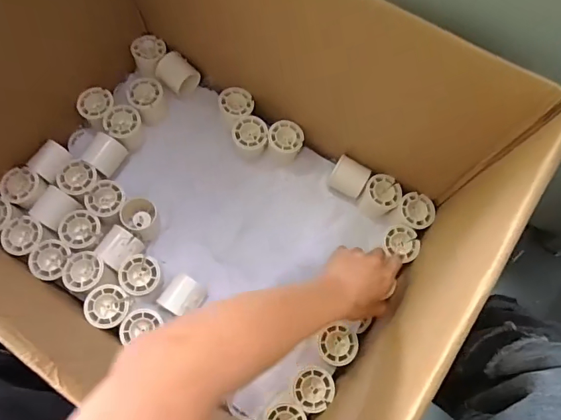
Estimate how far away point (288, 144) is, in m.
0.665
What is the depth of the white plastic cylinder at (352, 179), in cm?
66.7
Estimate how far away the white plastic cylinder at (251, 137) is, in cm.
68.5
